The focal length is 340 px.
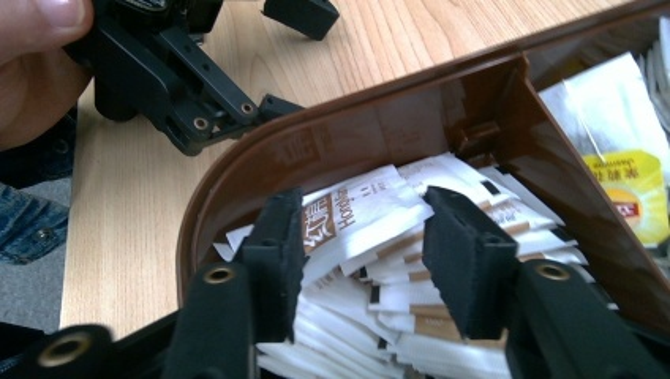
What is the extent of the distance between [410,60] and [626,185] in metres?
0.126

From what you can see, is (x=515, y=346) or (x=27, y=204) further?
(x=27, y=204)

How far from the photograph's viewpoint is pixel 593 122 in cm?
11.9

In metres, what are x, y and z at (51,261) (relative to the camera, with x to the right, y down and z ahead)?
(-0.826, 0.211, 0.995)

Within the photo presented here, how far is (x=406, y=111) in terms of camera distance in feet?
0.410

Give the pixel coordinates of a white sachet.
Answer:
[372,196]

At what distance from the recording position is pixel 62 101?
0.578 ft

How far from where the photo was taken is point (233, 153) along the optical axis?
4.57 inches

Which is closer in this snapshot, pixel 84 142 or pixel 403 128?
pixel 403 128

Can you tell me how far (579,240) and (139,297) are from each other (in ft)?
0.627

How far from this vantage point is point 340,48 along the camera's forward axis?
0.214 m

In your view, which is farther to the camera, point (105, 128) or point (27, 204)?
point (105, 128)

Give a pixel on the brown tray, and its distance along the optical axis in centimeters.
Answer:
(356, 135), 12.8 centimeters

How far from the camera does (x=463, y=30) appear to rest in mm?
201

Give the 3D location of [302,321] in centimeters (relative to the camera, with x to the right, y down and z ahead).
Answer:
(-1.0, 4.0, 10.3)

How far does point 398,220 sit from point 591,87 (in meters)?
0.091

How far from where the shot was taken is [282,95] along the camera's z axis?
0.208 m

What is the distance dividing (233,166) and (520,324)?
0.306 feet

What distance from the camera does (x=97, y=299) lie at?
174 millimetres
